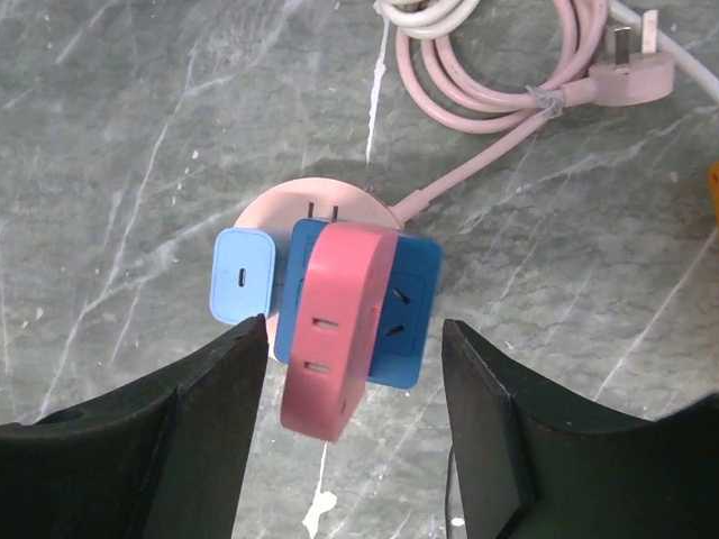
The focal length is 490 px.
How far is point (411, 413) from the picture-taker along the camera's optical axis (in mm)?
281

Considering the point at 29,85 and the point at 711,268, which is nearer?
the point at 711,268

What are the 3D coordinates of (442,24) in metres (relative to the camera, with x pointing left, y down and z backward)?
(-0.040, -0.120, -0.235)

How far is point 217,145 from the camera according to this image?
0.929 ft

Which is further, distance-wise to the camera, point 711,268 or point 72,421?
point 711,268

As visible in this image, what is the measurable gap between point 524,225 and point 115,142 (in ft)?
0.795

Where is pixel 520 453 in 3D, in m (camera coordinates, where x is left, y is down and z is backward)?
(-0.022, 0.025, -0.067)

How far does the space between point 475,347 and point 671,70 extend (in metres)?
0.188

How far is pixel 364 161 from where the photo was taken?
0.271 meters

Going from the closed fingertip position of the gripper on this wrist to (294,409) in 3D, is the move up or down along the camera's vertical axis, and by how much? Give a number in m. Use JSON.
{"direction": "down", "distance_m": 0.022}

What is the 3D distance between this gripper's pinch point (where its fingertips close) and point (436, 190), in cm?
12.7

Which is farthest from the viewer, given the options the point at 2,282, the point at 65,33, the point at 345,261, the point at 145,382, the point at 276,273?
the point at 2,282

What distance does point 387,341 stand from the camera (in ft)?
0.611

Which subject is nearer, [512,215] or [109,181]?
[512,215]

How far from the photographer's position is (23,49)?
296mm

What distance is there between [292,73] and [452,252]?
0.439ft

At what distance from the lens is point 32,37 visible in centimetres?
29.4

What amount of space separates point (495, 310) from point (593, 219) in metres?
0.071

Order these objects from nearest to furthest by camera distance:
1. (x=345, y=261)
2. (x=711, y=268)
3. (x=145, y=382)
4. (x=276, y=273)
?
(x=145, y=382) < (x=345, y=261) < (x=276, y=273) < (x=711, y=268)

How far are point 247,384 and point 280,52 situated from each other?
0.210 m

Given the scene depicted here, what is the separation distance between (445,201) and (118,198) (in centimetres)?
19.4

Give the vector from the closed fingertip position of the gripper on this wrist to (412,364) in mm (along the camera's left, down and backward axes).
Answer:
(-22, 19, -38)

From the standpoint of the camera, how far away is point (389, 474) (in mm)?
287

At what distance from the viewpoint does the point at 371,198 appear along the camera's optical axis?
0.792ft

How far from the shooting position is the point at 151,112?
0.942 ft

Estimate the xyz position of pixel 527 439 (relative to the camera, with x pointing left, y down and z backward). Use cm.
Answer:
(-2.2, 2.3, -6.4)

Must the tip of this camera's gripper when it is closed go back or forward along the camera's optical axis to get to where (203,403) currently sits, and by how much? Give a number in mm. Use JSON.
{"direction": "back", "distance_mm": 54}
